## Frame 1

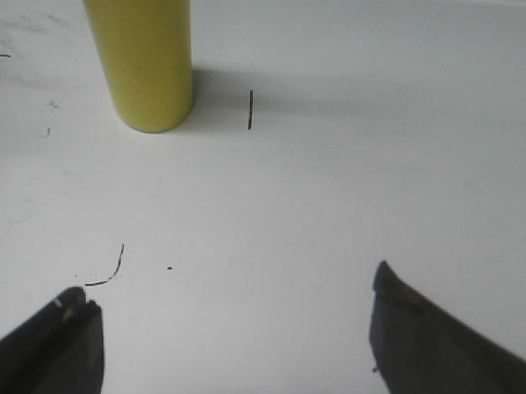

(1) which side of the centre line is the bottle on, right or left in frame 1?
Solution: left
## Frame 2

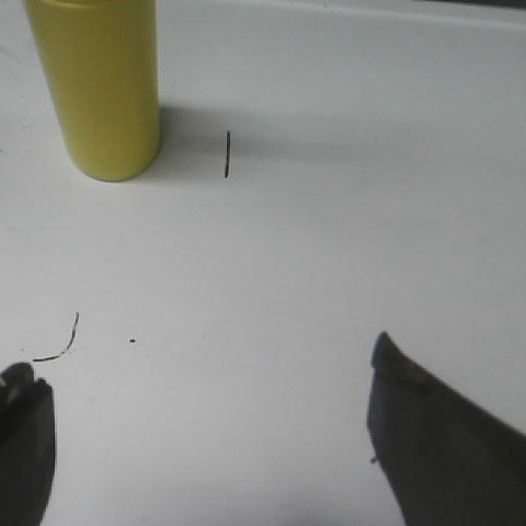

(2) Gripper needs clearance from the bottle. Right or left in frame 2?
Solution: right
